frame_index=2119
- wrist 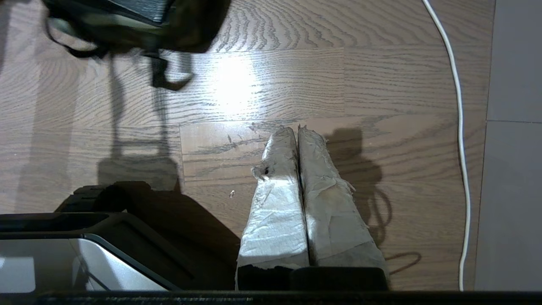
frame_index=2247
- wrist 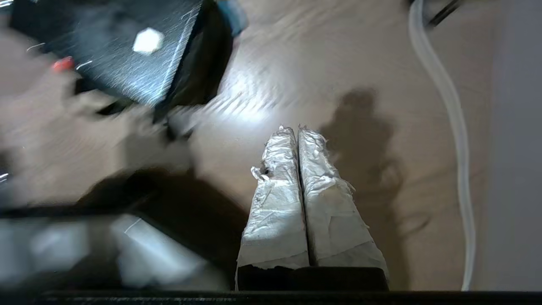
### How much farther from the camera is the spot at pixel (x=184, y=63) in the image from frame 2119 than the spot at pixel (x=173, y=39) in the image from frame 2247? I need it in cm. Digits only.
12.6

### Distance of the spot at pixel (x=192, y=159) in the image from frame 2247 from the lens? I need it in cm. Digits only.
58.7

